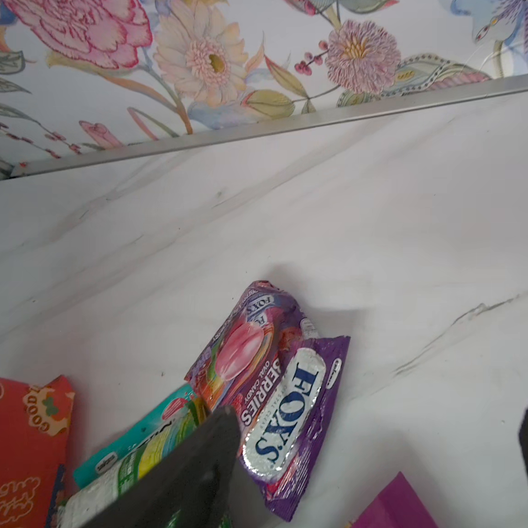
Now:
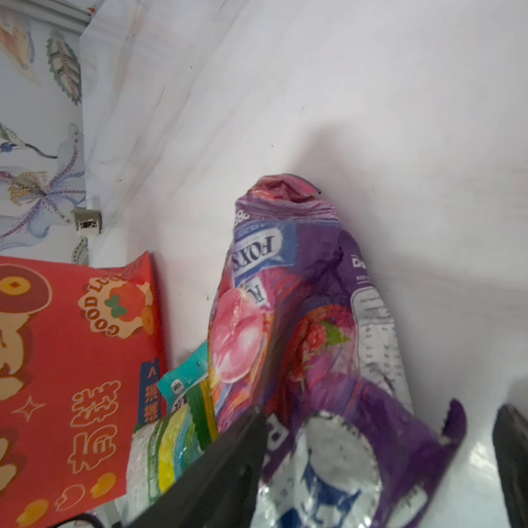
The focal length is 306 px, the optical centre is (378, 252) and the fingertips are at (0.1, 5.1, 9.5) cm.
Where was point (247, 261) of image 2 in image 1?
[257, 307]
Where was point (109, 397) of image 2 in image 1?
[27, 495]
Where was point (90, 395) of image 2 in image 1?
[14, 489]
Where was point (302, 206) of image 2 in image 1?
[277, 290]
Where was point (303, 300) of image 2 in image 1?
[281, 322]
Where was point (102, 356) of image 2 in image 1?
[32, 451]
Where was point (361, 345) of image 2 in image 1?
[308, 336]
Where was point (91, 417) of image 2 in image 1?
[8, 514]
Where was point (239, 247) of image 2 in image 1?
[252, 303]
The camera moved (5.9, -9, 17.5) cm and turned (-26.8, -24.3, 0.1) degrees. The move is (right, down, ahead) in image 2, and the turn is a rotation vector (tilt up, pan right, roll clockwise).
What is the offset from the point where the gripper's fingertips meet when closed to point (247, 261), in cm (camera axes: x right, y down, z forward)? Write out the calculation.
Same point in image 1: (257, 307)
Lens distortion: small
Corrected for the turn = (257, 307) rotated by (26.8, 24.3, -0.1) degrees = (393, 160)
Shift in x = 393 − 247 = 146 px
Pixels from centre = 393 − 378 = 15 px
Depth = (focal length × move right − pixels from centre × move ahead) ÷ shift = (306 × 5.9 − 15 × 17.5) ÷ 146 = (1805.4 − 262.5) ÷ 146 = 1542.9 ÷ 146 = 10.6 cm
Right of the camera = (x − centre x) × depth ÷ focal length = (247 − 378) × 10.6 ÷ 306 = -4.5 cm
Down from the camera = (y − centre y) × depth ÷ focal length = (261 − 252) × 10.6 ÷ 306 = 0.3 cm
Offset = (right, down, depth) − fingertips = (-4.5, 0.3, 10.6) − (0.1, 5.1, 9.5) = (-4.6, -4.8, 1.1) cm
Between the fingers? no
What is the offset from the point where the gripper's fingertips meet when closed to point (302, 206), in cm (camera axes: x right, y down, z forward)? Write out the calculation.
Same point in image 1: (277, 290)
Lens distortion: small
Corrected for the turn = (277, 290) rotated by (26.8, 24.3, -0.1) degrees = (411, 142)
Shift in x = 411 − 302 = 109 px
Pixels from centre = 411 − 378 = 33 px
Depth = (focal length × move right − pixels from centre × move ahead) ÷ shift = (306 × 5.9 − 33 × 17.5) ÷ 109 = (1805.4 − 577.5) ÷ 109 = 1227.9 ÷ 109 = 11.3 cm
Right of the camera ≈ -2.8 cm
Down from the camera ≈ -1.5 cm
Offset = (right, down, depth) − fingertips = (-2.8, -1.5, 11.3) − (0.1, 5.1, 9.5) = (-2.9, -6.6, 1.8) cm
Between the fingers? no
